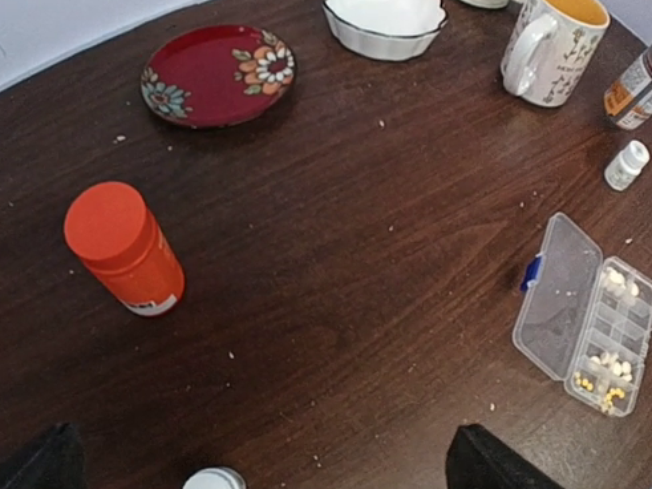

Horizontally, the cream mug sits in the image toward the right.
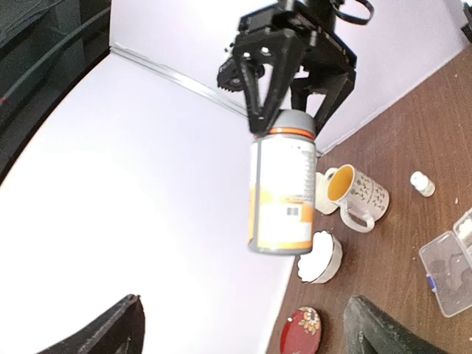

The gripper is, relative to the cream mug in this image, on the left.
